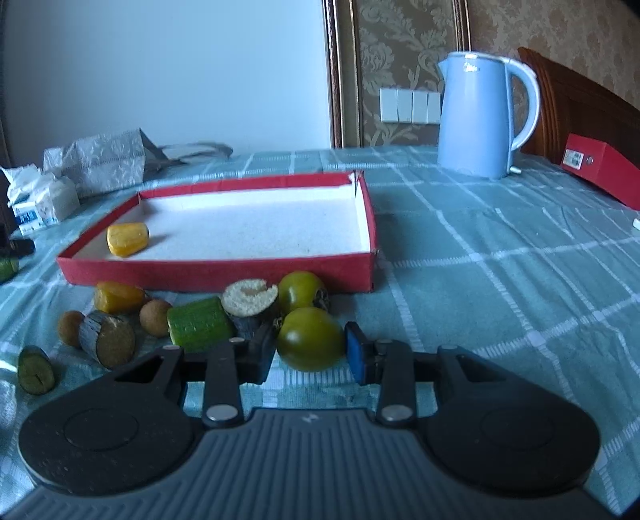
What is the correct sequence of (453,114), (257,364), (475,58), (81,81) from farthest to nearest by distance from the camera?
1. (81,81)
2. (453,114)
3. (475,58)
4. (257,364)

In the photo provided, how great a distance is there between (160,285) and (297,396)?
155 mm

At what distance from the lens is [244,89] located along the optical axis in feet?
2.294

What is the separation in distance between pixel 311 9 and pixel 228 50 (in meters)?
0.248

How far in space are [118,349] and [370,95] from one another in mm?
752

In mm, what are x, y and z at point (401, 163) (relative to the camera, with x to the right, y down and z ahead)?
(173, -172, 527)

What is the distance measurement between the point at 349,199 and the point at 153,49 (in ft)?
2.479

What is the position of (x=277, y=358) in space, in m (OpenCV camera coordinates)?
(-0.019, 0.062, 0.169)

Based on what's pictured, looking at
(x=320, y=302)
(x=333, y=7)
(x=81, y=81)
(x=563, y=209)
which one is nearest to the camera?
(x=320, y=302)

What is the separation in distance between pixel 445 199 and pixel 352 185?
13.1cm

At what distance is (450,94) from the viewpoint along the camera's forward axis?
0.455m

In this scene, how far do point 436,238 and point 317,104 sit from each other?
0.597 meters

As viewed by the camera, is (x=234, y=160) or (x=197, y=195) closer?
(x=197, y=195)

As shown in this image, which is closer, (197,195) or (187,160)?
(197,195)

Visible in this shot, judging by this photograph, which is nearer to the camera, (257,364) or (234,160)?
(257,364)

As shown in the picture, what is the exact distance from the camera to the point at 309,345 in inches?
4.83

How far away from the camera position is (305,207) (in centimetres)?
35.7

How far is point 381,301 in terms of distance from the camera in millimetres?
210

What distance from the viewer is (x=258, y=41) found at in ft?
2.078

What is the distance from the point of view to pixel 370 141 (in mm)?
735

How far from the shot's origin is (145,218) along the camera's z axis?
376mm

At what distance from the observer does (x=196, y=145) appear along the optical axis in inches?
24.95

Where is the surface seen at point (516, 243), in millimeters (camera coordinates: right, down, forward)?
(222, -11, 264)
